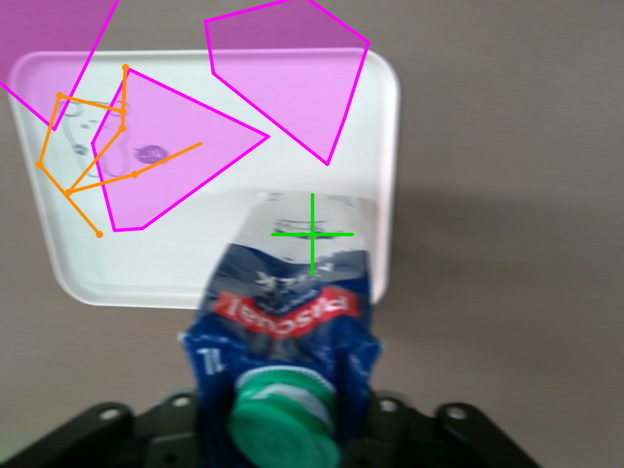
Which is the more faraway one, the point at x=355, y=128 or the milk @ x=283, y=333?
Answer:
The point at x=355, y=128
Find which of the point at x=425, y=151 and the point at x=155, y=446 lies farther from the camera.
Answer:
The point at x=425, y=151
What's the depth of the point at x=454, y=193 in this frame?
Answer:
31.7 centimeters
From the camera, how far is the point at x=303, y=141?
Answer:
31.0 centimeters
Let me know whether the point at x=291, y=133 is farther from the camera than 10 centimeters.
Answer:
Yes
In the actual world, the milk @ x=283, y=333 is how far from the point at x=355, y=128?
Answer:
21.6 centimeters
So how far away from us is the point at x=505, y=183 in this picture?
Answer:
31.2 centimeters
